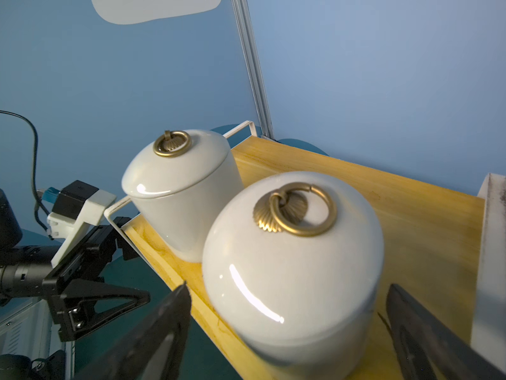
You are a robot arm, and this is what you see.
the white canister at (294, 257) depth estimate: 3in
